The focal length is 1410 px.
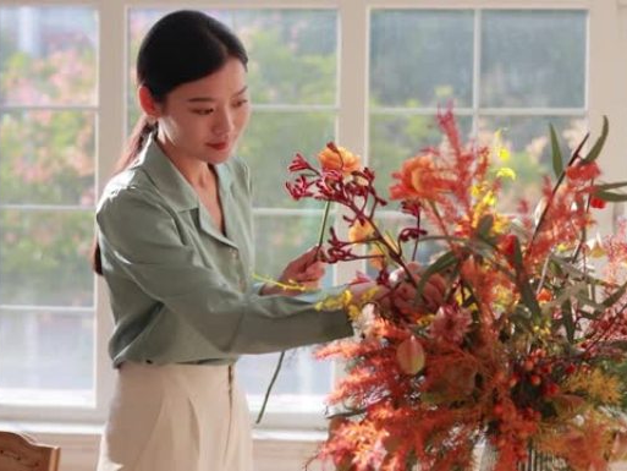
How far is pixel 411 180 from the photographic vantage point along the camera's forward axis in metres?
1.48

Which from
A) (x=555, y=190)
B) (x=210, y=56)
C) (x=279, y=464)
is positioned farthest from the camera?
(x=279, y=464)

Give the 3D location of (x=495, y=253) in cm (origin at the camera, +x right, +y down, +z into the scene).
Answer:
(19, 2, 149)

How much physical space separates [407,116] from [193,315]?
1976mm

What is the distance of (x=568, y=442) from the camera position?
4.80 ft

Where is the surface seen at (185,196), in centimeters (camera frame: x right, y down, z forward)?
(-21, -6, 231)

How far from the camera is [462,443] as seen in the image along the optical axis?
1488 millimetres

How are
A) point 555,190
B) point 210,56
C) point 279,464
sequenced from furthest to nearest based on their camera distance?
point 279,464 → point 210,56 → point 555,190

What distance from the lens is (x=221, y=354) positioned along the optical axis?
7.62 feet

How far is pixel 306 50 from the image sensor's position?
3.97 m

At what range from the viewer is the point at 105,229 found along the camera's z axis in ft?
7.35

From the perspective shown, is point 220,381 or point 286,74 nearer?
point 220,381

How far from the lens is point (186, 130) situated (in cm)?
225

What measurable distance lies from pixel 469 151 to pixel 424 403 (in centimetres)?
27

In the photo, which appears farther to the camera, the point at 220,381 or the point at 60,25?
the point at 60,25

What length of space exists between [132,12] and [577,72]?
1262mm

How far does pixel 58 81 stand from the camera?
13.5 ft

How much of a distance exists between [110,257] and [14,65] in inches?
78.2

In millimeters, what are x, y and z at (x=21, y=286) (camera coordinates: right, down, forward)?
(-856, 151, 4160)

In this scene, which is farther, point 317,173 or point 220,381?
point 220,381

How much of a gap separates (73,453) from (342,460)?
2532mm

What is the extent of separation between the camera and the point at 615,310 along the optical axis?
156 centimetres

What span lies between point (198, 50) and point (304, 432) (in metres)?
1.93
